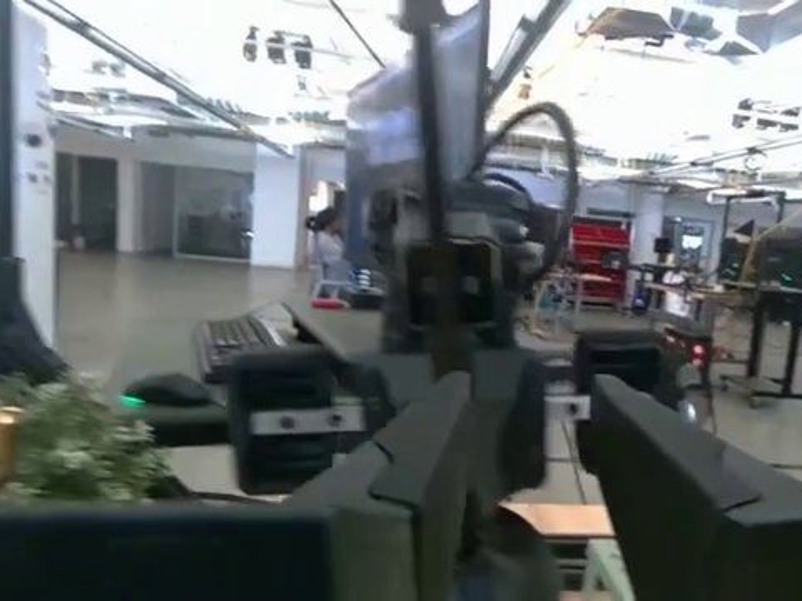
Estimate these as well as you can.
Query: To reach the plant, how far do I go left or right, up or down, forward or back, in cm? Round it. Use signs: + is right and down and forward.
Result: (-28, 18, 22)
